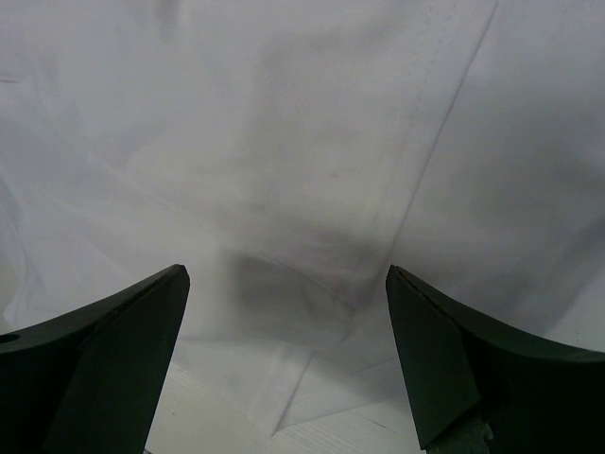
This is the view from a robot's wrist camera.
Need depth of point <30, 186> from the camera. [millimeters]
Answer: 275 mm
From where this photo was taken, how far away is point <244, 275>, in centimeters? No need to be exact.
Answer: 21 cm
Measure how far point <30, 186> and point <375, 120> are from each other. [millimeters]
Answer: 266 mm
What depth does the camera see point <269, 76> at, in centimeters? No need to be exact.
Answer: 16 cm
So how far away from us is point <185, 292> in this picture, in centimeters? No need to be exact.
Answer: 15 cm
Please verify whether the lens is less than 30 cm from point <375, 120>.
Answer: yes
